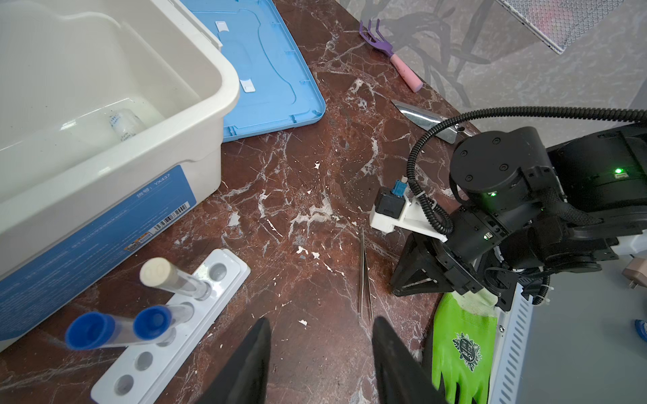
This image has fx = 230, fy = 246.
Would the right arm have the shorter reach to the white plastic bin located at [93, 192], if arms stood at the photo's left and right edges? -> no
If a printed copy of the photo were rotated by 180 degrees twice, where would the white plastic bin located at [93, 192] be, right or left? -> left
